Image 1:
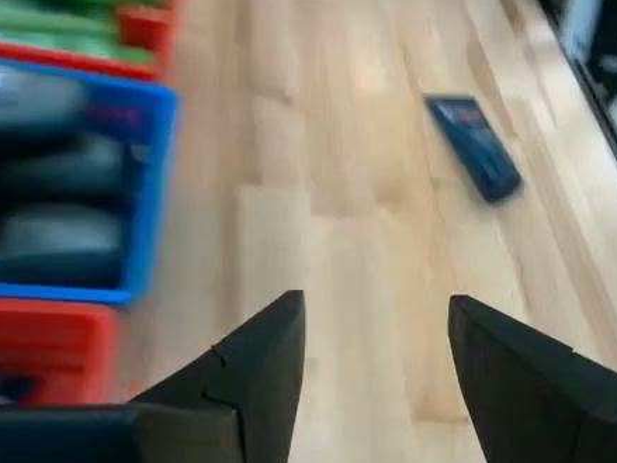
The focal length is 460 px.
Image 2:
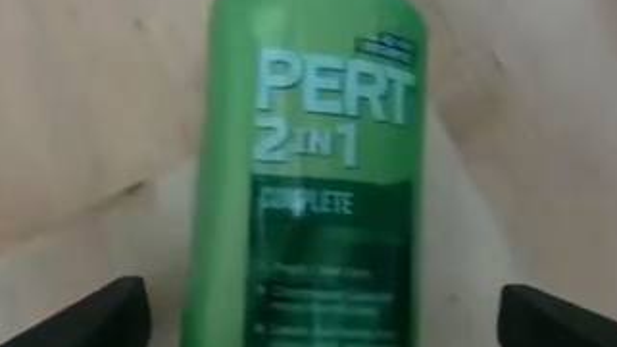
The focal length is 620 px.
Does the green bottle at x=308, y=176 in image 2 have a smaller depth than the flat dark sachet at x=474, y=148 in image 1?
Yep.
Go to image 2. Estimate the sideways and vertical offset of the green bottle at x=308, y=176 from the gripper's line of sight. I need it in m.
Left 0.004 m; up 0.030 m.
